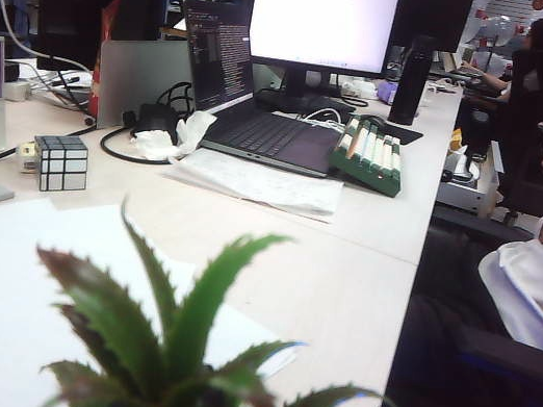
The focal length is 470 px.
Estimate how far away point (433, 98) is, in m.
2.007
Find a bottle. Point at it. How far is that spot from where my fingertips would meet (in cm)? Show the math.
Where the fingertips would meet: pixel (175, 370), depth ~ 9.5 cm
Bottle: pixel (418, 59), depth ~ 129.3 cm
Forward = object depth - fingertip depth = 129.3 - 9.5 = 119.8 cm
Right of the fingertips ~ 54.7 cm
Down from the fingertips ~ -36.9 cm
Straight-line distance = sqrt(forward**2 + right**2 + down**2) = sqrt(119.8**2 + 54.7**2 + (-36.9)**2) = 136.8 cm
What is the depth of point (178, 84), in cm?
105.1
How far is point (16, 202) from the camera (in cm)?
57.2
